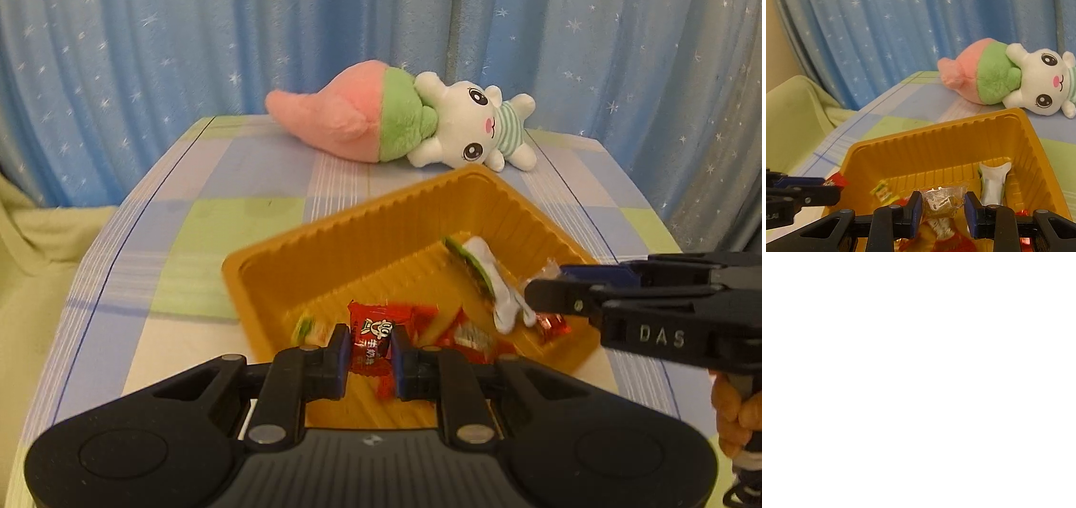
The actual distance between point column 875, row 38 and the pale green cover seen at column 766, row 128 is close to 31.3 inches.
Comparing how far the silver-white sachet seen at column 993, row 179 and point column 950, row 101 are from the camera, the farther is point column 950, row 101.
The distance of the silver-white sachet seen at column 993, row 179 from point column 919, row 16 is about 24.1 inches.
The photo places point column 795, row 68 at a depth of 54.3 inches.
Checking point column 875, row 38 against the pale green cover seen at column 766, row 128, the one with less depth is point column 875, row 38.
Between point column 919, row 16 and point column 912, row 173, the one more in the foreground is point column 912, row 173.
